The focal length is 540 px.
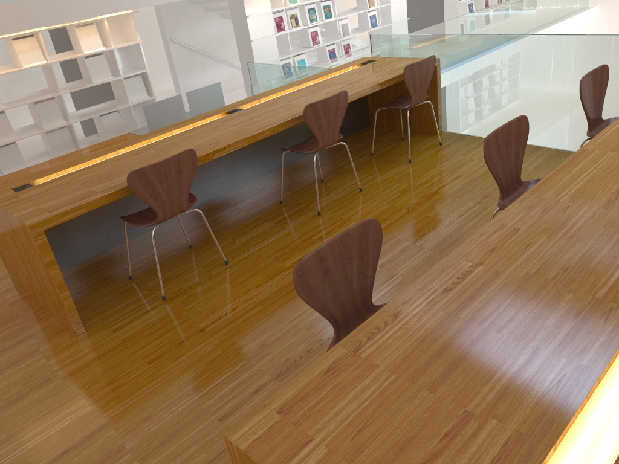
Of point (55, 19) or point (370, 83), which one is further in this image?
point (55, 19)

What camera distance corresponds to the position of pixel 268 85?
6.08 meters

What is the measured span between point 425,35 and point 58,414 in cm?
364

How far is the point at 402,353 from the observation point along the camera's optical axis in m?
1.25

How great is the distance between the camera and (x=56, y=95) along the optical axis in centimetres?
580

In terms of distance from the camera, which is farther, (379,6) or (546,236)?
(379,6)

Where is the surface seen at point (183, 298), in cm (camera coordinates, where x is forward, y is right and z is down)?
(274, -64, 34)

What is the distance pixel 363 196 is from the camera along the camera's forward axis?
3.54m

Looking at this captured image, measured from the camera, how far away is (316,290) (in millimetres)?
1569

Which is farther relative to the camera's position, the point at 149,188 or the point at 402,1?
the point at 402,1

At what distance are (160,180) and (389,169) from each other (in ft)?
6.11

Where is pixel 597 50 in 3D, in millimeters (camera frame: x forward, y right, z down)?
(3312, 1780, -1122)

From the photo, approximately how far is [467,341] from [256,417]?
517mm

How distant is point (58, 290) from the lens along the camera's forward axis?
96.8 inches

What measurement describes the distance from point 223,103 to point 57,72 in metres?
5.31

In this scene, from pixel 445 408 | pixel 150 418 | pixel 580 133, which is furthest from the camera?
pixel 580 133

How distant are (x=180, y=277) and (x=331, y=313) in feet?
4.99

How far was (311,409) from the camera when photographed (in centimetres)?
114

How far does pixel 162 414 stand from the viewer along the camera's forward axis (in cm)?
203

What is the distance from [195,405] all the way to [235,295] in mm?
740

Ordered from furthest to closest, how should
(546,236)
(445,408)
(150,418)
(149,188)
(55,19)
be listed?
1. (55,19)
2. (149,188)
3. (150,418)
4. (546,236)
5. (445,408)

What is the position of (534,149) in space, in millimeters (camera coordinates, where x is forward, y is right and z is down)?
(3834, 1606, -590)

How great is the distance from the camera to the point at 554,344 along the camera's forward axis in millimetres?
1206
